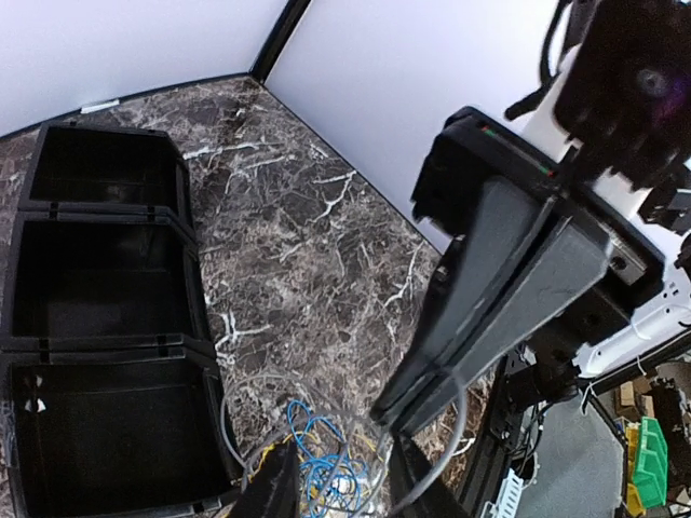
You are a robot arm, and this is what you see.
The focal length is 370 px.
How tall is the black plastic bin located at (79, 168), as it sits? 8.2 centimetres.
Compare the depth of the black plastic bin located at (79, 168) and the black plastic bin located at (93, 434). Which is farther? The black plastic bin located at (79, 168).
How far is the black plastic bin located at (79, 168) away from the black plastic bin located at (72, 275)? 12.7 centimetres.
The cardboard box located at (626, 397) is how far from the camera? 178.0 centimetres.
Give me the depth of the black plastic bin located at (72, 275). 29.8 centimetres.
